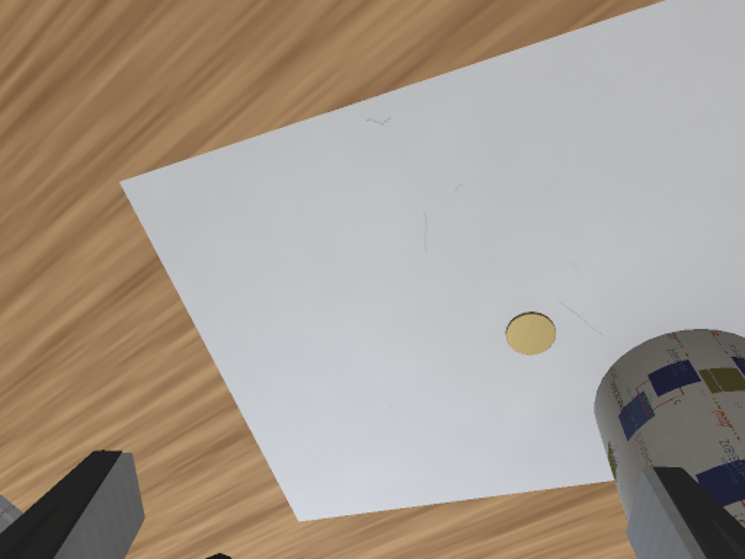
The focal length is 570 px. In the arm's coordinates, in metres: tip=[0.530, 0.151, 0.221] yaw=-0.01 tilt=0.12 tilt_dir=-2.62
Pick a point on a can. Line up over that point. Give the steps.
Can: at (678, 414)
Going straight down, the gripper lands at: (429, 196)
Gap right in the picture: about 0.090 m
Gap up in the picture: about -0.056 m
Picture right, in the arm's axes = (cos(yaw), sin(yaw)) = (cos(-0.01), sin(-0.01)) = (1.000, -0.010)
Picture up, in the arm's axes = (-sin(yaw), cos(yaw)) = (0.010, 1.000)
Move = gap right * picture right + gap up * picture up = 0.090 * (1.000, -0.010) + (-0.056) * (0.010, 1.000) = (0.089, -0.057) m
Target = tip + move = (0.530, 0.151) + (0.089, -0.057) = (0.619, 0.094) m
Length of the move = sqrt(0.089^2 + (-0.057)^2) = 0.106 m
Already lined up (within 0.02 m)? 0.106 >= 0.02, so no
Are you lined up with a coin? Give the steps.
Coin: at (530, 334)
Going straight down, the gripper lands at: (429, 196)
Gap right in the picture: about 0.046 m
Gap up in the picture: about -0.057 m
Picture right, in the arm's axes = (cos(yaw), sin(yaw)) = (cos(-0.01), sin(-0.01)) = (1.000, -0.010)
Picture up, in the arm's axes = (-sin(yaw), cos(yaw)) = (0.010, 1.000)
Move = gap right * picture right + gap up * picture up = 0.046 * (1.000, -0.010) + (-0.057) * (0.010, 1.000) = (0.045, -0.057) m
Target = tip + move = (0.530, 0.151) + (0.045, -0.057) = (0.575, 0.094) m
Length of the move = sqrt(0.045^2 + (-0.057)^2) = 0.073 m
Lined up (within 0.02 m)? 0.073 >= 0.02, so no
